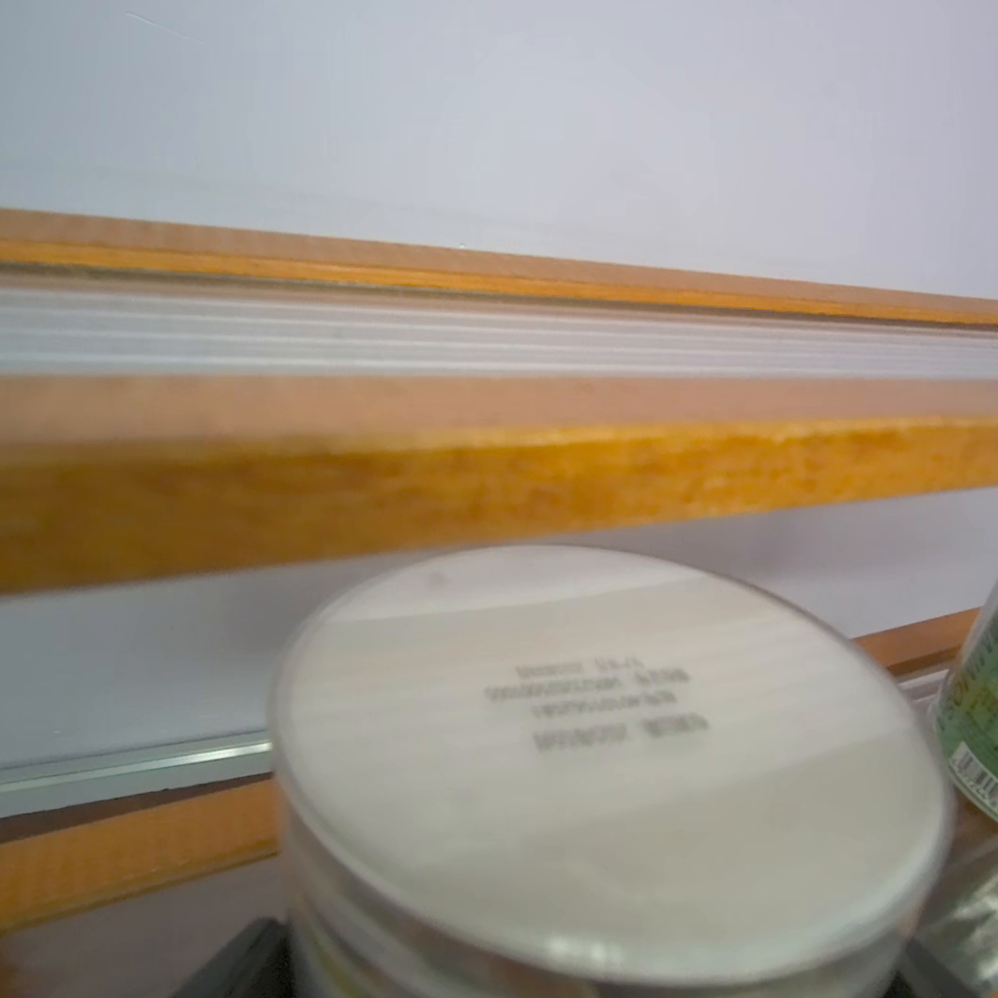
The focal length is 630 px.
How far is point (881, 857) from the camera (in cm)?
7.3
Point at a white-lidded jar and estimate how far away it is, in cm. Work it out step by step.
Position in the image: (600, 771)
Endpoints: (283, 817), (953, 817)
Span in the image = 953 - 283 = 670 px
True span ≈ 8.0 cm
Distance = focal length × true span / span in the image = 630 × 8.0 / 670 = 7.5 cm
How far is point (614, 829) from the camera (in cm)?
7.2
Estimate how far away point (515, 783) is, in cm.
7.5
